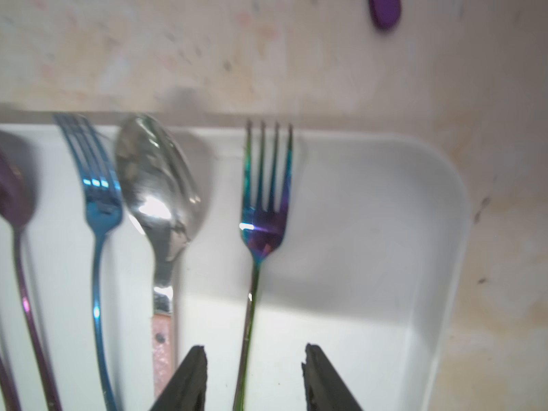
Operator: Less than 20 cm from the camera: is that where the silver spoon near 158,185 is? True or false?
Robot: True
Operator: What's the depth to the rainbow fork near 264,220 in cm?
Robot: 10.9 cm
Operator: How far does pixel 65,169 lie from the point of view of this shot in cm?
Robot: 11.4 cm
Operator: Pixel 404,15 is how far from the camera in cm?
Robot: 9.9 cm
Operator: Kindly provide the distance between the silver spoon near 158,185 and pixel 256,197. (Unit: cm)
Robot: 4.4 cm
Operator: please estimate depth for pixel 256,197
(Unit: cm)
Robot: 10.8 cm
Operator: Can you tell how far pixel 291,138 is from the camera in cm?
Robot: 10.6 cm
